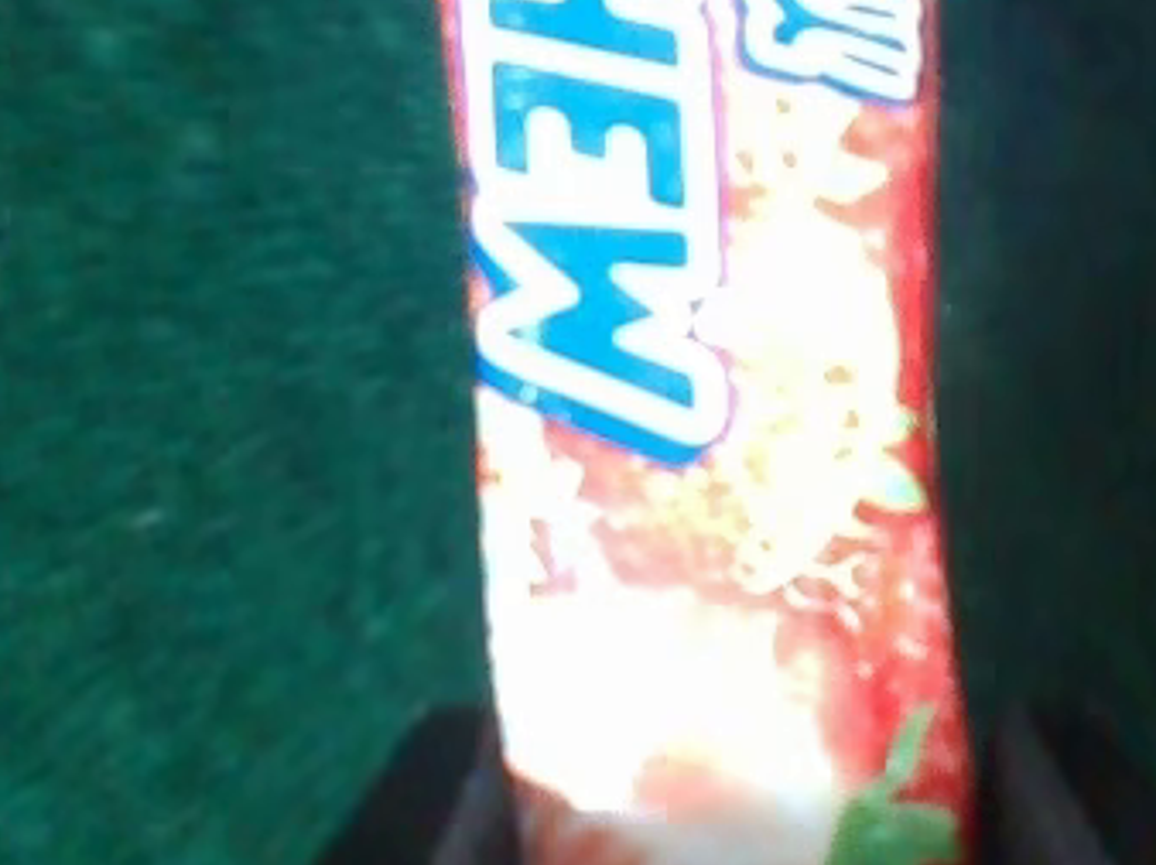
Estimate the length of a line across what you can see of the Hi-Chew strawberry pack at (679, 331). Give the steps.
True span ≈ 2.3 cm
Edges: (477, 338), (929, 323)
Span in pixels = √((929 - 477)² + (338 - 323)²) = 452 px
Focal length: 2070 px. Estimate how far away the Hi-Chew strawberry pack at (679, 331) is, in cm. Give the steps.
Distance from the camera = focal length · true span / span in pixels = 2070 · 2.3 / 452 = 10.5 cm
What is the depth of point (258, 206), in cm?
20.1
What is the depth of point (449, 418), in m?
0.200
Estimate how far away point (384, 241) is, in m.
0.200
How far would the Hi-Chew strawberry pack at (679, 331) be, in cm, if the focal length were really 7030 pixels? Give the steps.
Distance from the camera = focal length · true span / span in pixels = 7030 · 2.3 / 452 = 35.8 cm
